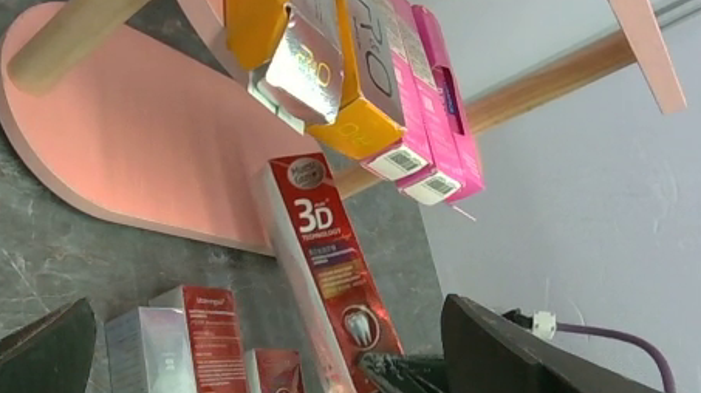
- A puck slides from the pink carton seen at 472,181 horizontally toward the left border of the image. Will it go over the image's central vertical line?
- Yes
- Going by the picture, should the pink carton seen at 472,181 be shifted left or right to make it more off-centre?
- Right
